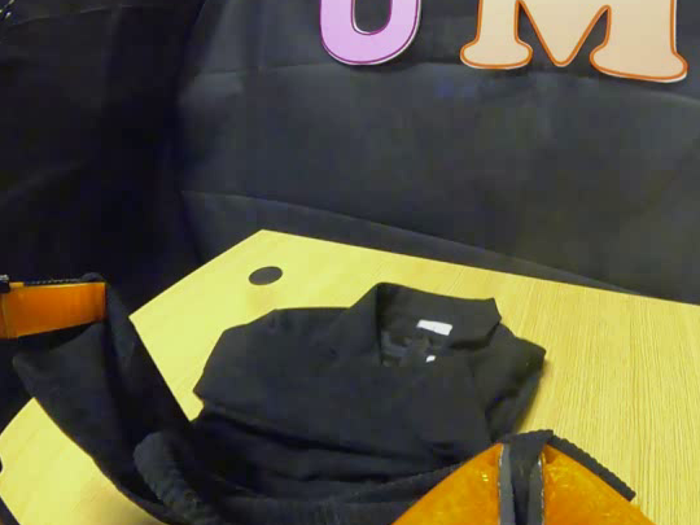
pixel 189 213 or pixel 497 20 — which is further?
pixel 189 213

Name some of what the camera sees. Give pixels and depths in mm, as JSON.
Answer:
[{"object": "black garment", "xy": [346, 406], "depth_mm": 345}]

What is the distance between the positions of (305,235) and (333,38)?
1.424 ft

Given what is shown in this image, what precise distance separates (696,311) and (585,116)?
341 millimetres

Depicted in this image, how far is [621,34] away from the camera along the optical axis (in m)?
0.418

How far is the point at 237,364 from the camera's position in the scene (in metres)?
0.406

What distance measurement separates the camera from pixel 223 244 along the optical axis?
1048 mm

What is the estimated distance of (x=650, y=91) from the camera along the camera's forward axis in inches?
16.69

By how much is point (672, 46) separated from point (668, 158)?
188mm

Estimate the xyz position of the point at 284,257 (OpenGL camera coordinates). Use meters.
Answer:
(-0.104, 0.011, -0.669)

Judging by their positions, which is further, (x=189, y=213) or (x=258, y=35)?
(x=189, y=213)

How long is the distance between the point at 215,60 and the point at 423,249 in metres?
0.696

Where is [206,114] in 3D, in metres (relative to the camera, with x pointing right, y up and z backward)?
(-0.364, 0.383, -0.914)

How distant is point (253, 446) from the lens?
0.317 meters

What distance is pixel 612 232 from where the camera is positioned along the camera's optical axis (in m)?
0.520

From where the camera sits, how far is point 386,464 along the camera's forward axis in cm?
28.0

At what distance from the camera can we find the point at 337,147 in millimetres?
751

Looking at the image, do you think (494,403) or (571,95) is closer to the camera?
(494,403)
